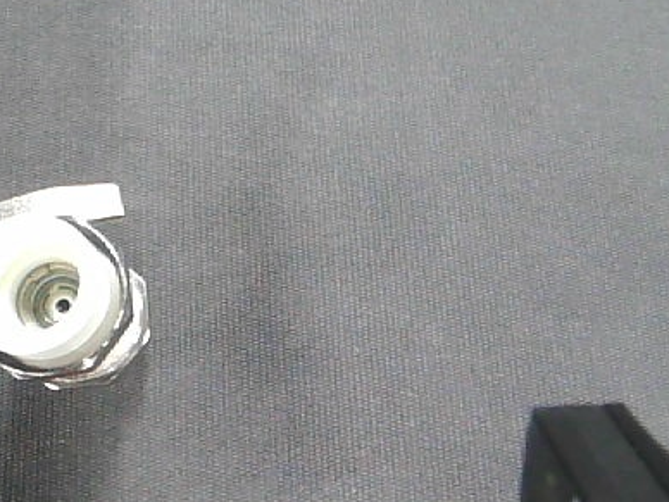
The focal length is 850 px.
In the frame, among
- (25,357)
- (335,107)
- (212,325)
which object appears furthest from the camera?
(335,107)

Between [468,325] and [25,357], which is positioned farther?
[468,325]

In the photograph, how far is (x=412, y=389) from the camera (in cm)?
33.6

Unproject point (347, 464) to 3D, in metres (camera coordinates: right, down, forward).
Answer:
(0.004, 0.080, 0.326)

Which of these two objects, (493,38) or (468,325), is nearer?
(468,325)

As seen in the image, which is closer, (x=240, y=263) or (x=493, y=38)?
(x=240, y=263)

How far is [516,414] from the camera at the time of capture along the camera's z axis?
1.109 feet

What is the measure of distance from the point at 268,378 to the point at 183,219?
0.07m

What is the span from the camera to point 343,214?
0.35m

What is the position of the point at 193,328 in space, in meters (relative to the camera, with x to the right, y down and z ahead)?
(-0.055, 0.031, 0.333)

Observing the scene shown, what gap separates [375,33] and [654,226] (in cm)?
13.9

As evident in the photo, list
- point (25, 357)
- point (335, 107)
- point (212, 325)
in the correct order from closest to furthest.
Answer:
1. point (25, 357)
2. point (212, 325)
3. point (335, 107)

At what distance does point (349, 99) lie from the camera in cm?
36.2

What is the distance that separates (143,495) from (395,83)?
196 mm

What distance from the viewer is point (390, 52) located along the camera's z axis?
1.212ft

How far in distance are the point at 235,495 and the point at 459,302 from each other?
115 mm

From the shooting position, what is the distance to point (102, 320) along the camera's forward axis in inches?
9.73

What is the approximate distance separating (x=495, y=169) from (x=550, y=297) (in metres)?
0.06

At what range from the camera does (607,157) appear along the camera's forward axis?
0.37 m

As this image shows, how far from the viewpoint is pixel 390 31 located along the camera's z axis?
1.219 ft

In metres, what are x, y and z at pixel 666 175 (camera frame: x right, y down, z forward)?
(0.135, -0.032, 0.368)

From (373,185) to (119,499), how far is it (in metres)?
0.16

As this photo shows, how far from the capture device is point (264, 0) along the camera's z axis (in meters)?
0.37
